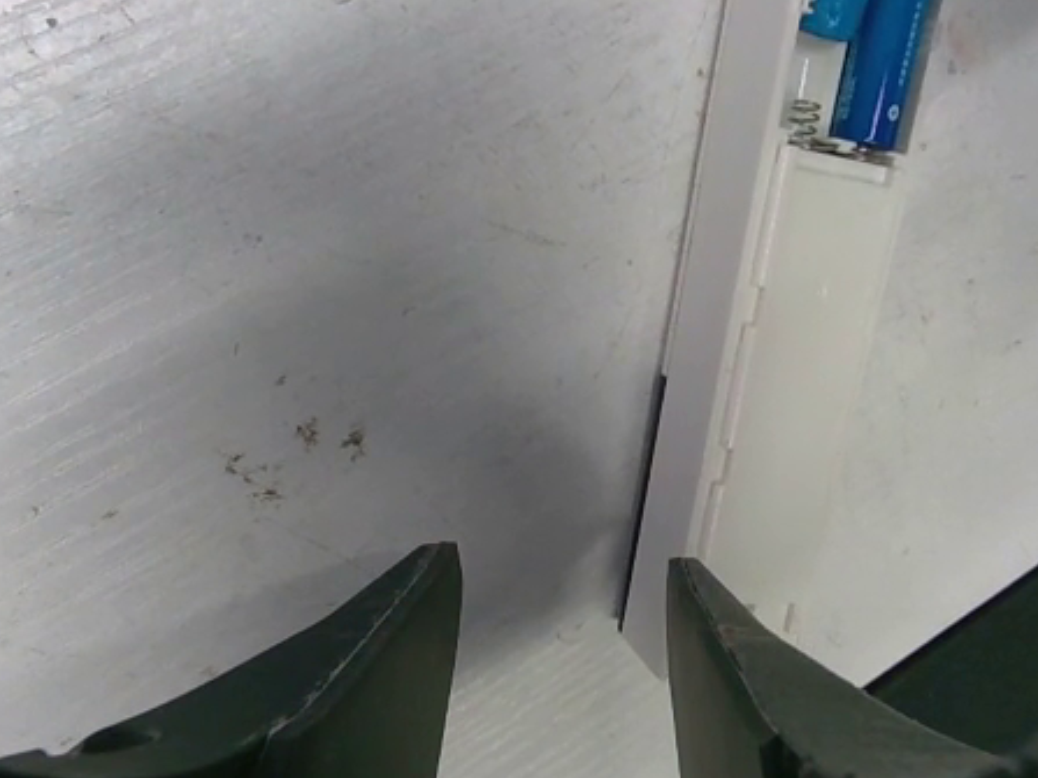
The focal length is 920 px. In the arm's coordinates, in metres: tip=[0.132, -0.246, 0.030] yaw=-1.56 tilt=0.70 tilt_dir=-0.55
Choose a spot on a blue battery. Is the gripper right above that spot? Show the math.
Blue battery: pixel (885, 52)
Where the gripper would land: (521, 534)
Error right in the picture ≈ 0.052 m
Error up in the picture ≈ 0.080 m
Picture right, in the arm's axes = (cos(yaw), sin(yaw)) = (cos(-1.56), sin(-1.56)) = (0.011, -1.000)
Picture up, in the arm's axes = (-sin(yaw), cos(yaw)) = (1.000, 0.011)
Move = error right × picture right + error up × picture up = 0.052 × (0.011, -1.000) + 0.080 × (1.000, 0.011) = (0.081, -0.051) m
Goal = tip + move = (0.132, -0.246) + (0.081, -0.051) = (0.213, -0.297) m
Length of the move = √(0.081² + (-0.051)²) = 0.096 m
Lined up (within 0.02 m)? 0.096 ≥ 0.02, so no
